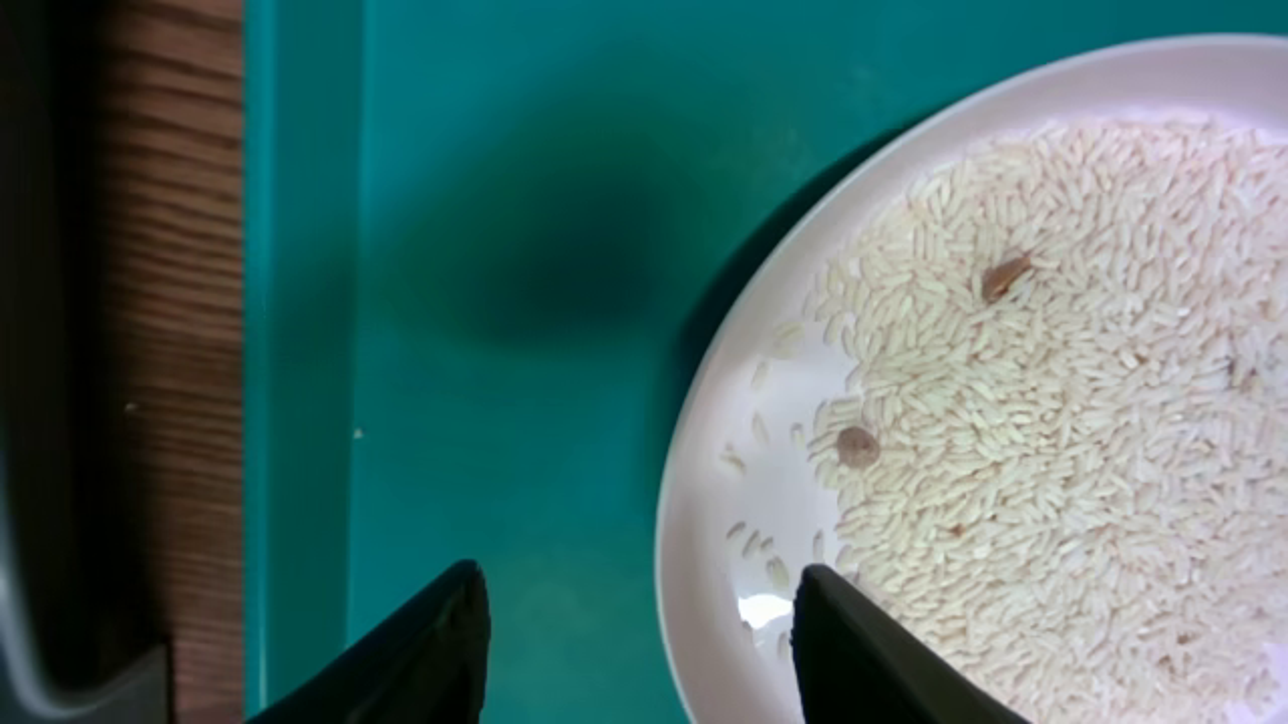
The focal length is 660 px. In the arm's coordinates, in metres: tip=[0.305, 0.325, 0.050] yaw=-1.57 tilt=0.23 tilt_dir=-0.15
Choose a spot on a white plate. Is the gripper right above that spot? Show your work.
White plate: at (1210, 73)
Going straight down, the gripper lands at: (630, 463)
Gap right in the picture ≈ 0.115 m
Gap up in the picture ≈ 0.084 m
Picture right, in the arm's axes = (cos(yaw), sin(yaw)) = (cos(-1.57), sin(-1.57)) = (0.001, -1.000)
Picture up, in the arm's axes = (-sin(yaw), cos(yaw)) = (1.000, 0.001)
Move = gap right × picture right + gap up × picture up = 0.115 × (0.001, -1.000) + 0.084 × (1.000, 0.001) = (0.084, -0.115) m
New position = tip + move = (0.305, 0.325) + (0.084, -0.115) = (0.389, 0.210) m
Length of the move = √(0.084² + (-0.115)²) = 0.142 m
Lined up (within 0.02 m)? 0.142 ≥ 0.02, so no
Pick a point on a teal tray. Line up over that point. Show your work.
Teal tray: at (538, 167)
Going straight down, the gripper lands at: (630, 463)
Gap right in the picture ≈ -0.019 m
Gap up in the picture ≈ 0.065 m
Picture right, in the arm's axes = (cos(yaw), sin(yaw)) = (cos(-1.57), sin(-1.57)) = (0.001, -1.000)
Picture up, in the arm's axes = (-sin(yaw), cos(yaw)) = (1.000, 0.001)
Move = gap right × picture right + gap up × picture up = -0.019 × (0.001, -1.000) + 0.065 × (1.000, 0.001) = (0.065, 0.019) m
New position = tip + move = (0.305, 0.325) + (0.065, 0.019) = (0.370, 0.344) m
Length of the move = √(0.065² + 0.019²) = 0.068 m
Already lined up (within 0.02 m)? 0.068 ≥ 0.02, so no
